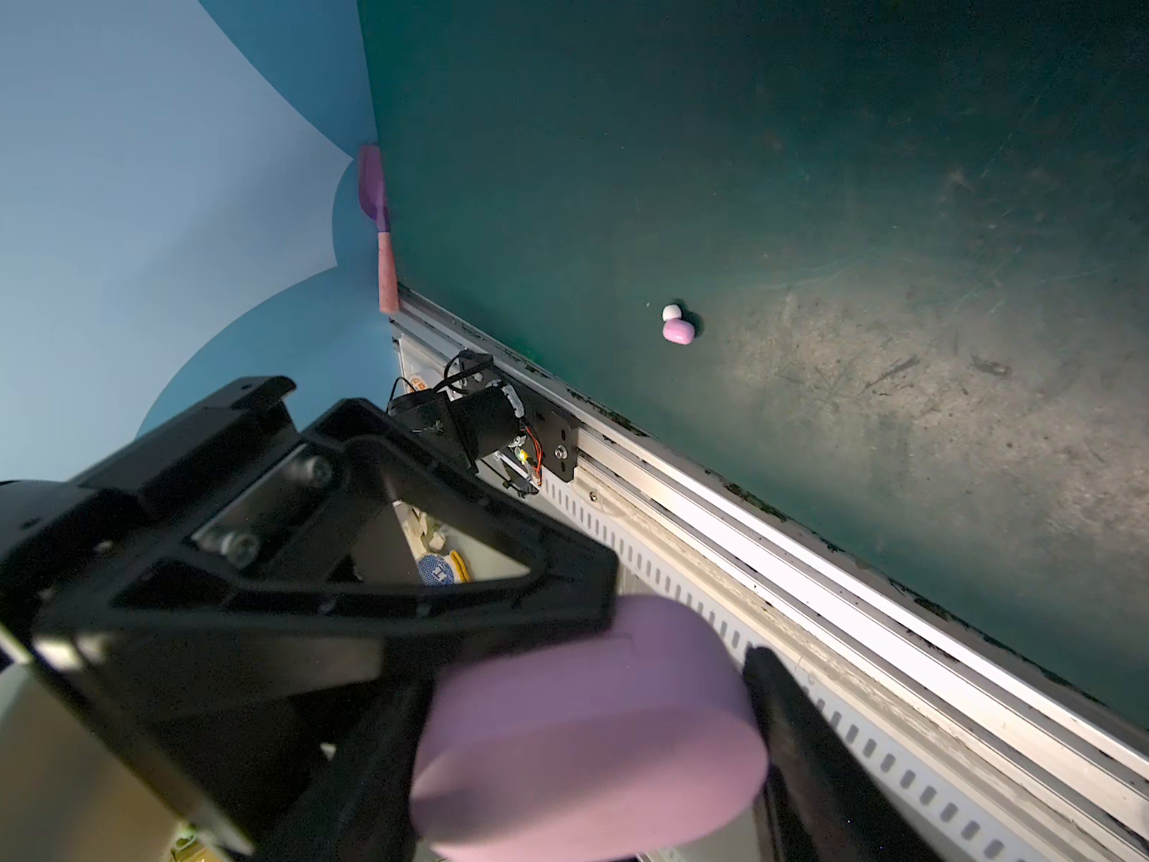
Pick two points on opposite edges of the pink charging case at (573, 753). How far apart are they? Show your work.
Real size ~ 5.6 cm
Endpoints: (412, 821), (743, 682)
Size in pixels = sqrt((743 - 412)**2 + (821 - 682)**2) = 359 px
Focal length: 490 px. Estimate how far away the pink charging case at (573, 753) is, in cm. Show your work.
Depth = focal length * real size / size in pixels = 490 * 5.6 / 359 = 7.6 cm
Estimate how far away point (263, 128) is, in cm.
55.1
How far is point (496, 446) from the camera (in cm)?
49.2
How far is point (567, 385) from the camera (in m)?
0.444
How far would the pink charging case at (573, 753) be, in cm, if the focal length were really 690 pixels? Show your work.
Depth = focal length * real size / size in pixels = 690 * 5.6 / 359 = 10.8 cm
